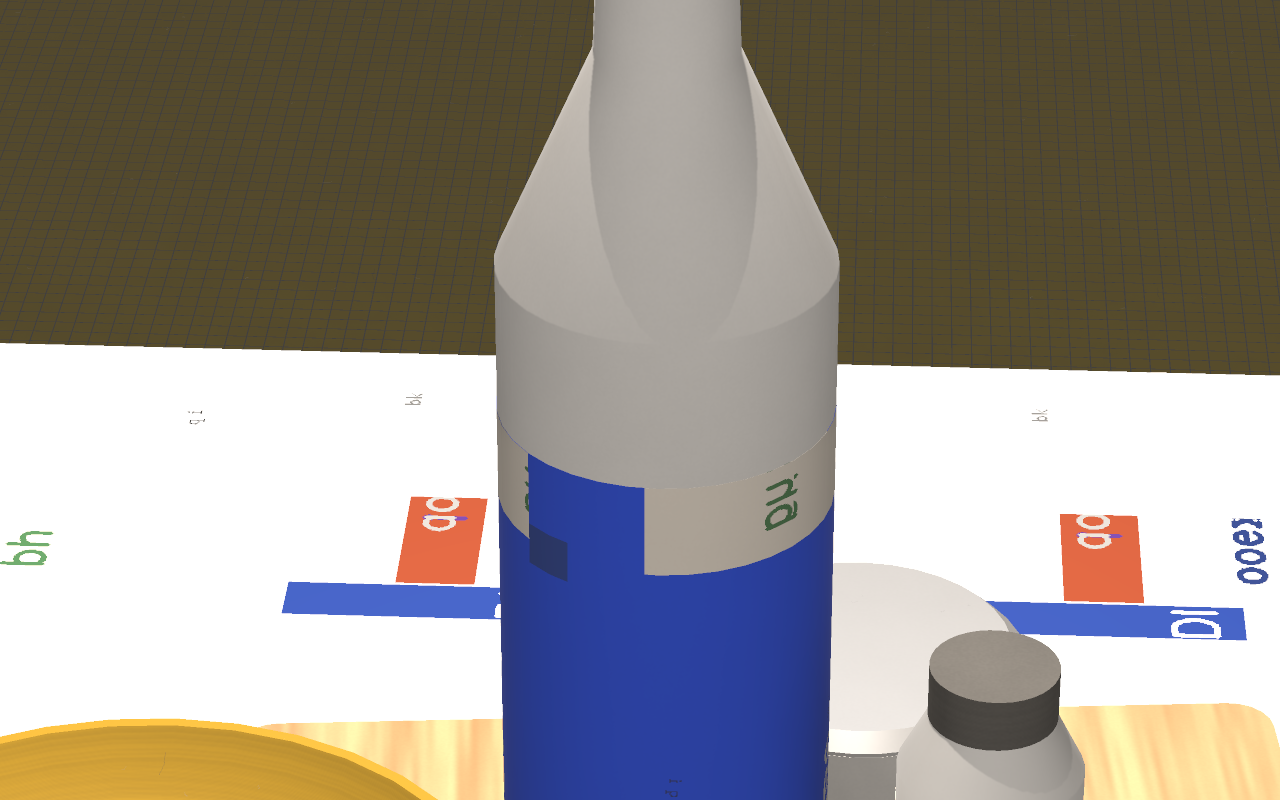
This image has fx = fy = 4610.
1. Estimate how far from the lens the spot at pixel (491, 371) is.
Approximately 134.4 cm.
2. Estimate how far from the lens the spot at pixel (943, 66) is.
Approximately 339.6 cm.
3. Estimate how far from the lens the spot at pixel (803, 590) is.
Approximately 102.9 cm.
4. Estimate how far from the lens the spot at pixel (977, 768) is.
Approximately 104.3 cm.
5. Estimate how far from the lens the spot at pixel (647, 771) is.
Approximately 103.5 cm.
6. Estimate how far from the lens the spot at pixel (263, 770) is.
Approximately 110.9 cm.
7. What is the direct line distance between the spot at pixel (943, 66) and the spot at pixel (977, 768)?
238.1 cm
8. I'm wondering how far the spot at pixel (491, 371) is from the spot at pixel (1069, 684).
About 22.6 cm, straight-line.
